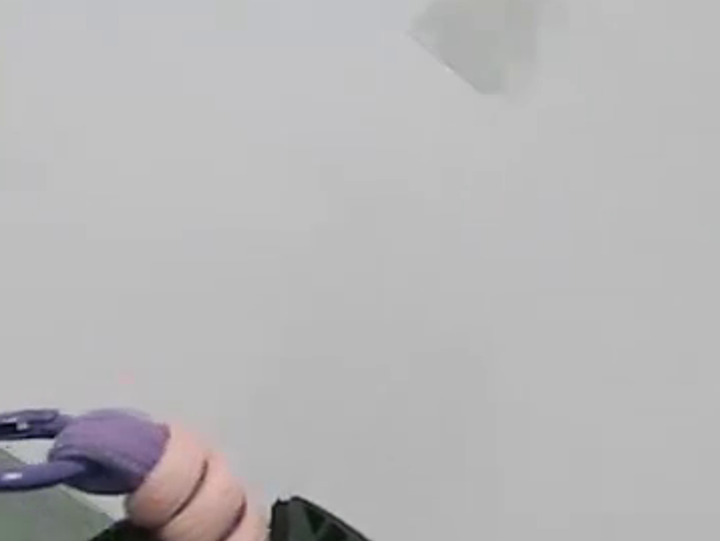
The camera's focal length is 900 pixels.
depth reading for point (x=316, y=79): 50.8 cm
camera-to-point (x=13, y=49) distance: 49.7 cm
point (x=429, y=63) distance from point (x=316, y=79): 6.2 cm
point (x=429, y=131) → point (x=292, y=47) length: 8.8 cm
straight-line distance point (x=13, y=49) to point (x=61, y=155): 6.1 cm
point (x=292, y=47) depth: 50.4 cm
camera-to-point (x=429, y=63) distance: 51.1 cm
